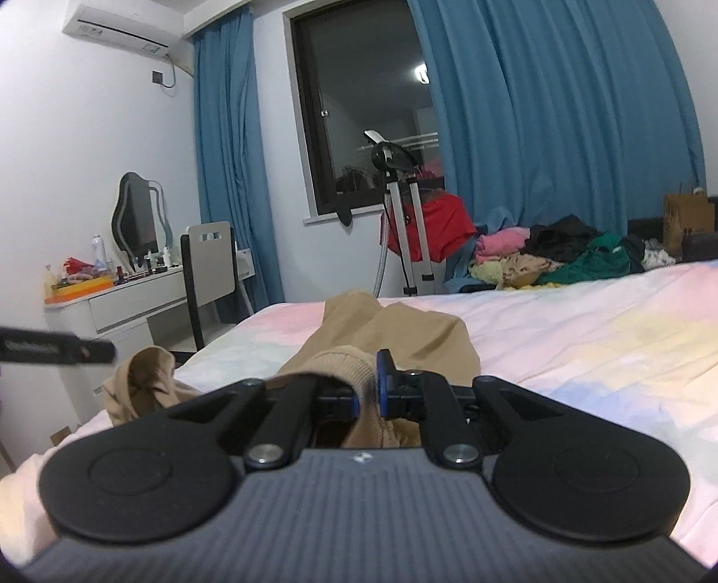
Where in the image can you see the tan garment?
(385, 327)

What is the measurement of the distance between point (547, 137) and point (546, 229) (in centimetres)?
51.0

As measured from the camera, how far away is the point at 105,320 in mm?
902

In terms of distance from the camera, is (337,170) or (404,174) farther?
(337,170)

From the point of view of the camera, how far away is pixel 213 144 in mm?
1806

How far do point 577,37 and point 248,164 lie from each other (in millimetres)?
1974

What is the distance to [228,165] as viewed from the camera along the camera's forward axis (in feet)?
5.92

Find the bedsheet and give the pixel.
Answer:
[560,332]

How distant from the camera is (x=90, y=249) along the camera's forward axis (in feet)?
3.76

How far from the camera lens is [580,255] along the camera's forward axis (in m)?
1.04

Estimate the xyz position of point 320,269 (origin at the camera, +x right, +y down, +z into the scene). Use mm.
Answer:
(-253, -63, 1876)

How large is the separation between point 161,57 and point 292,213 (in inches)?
55.65

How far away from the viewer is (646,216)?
1194 mm

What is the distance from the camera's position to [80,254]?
1.09m

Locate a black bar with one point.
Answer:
[59,350]

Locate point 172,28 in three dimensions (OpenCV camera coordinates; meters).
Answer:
(-1.194, -1.563, 1.343)

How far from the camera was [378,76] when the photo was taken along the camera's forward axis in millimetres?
1629

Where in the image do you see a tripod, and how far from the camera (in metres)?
(422, 233), 1.261 metres

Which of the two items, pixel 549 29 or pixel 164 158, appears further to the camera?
pixel 164 158

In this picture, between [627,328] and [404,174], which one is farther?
[404,174]

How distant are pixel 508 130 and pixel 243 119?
1486 millimetres
